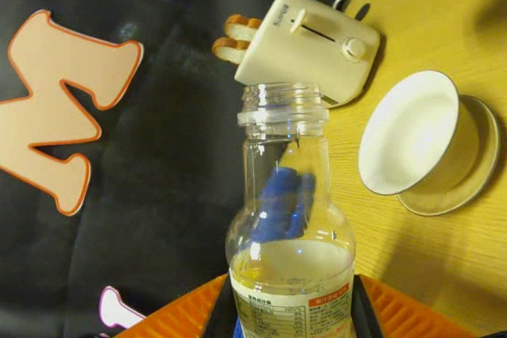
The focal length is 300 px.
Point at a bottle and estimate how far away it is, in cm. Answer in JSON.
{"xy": [290, 240], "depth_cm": 10.6}
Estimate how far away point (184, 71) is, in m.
0.51
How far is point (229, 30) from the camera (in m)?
0.40
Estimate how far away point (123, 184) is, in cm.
45.8
